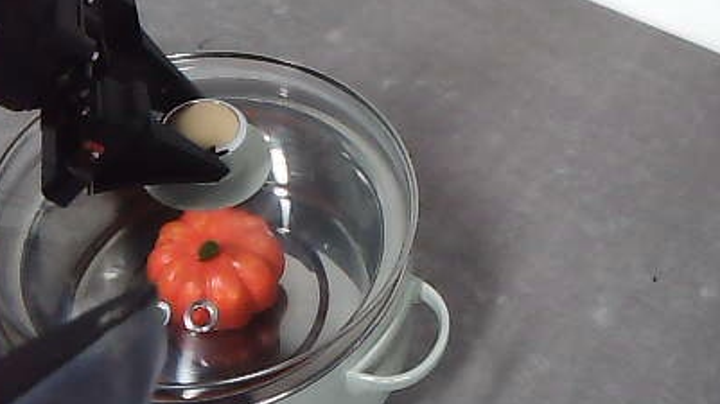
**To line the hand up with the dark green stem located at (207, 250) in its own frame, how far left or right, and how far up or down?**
Move 5.5 inches left and 6.1 inches down.

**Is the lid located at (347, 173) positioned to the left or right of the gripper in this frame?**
Left!

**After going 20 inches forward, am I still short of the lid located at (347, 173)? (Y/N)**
N.

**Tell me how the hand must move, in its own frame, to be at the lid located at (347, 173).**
The gripper should go 2.6 inches left, 5.4 inches down and 14.9 inches forward.

